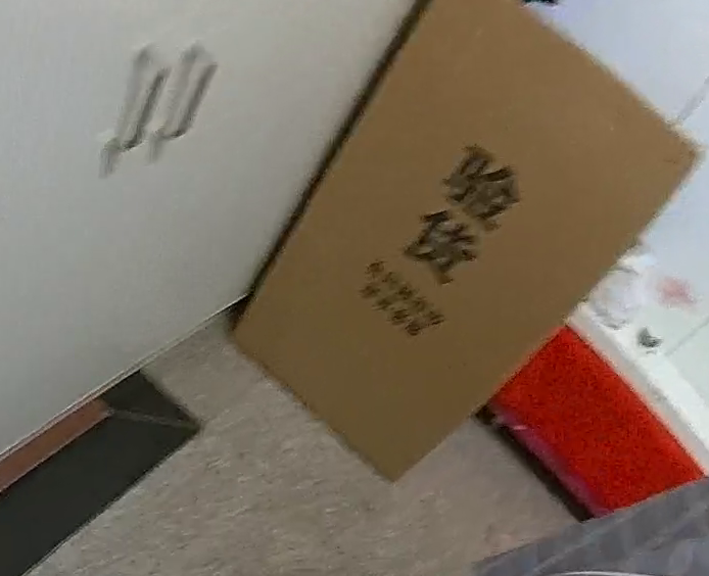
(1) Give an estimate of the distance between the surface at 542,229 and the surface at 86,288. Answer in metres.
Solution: 0.654 metres or so.
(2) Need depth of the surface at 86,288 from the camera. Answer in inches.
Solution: That's 25.8 inches.
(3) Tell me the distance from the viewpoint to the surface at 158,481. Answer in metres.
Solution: The camera is 0.903 metres from the surface at 158,481.
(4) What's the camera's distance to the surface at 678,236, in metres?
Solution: Somewhere near 1.483 metres.
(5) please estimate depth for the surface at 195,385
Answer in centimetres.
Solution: It's about 109.6 centimetres away.
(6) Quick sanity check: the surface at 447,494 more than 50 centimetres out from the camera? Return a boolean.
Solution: True
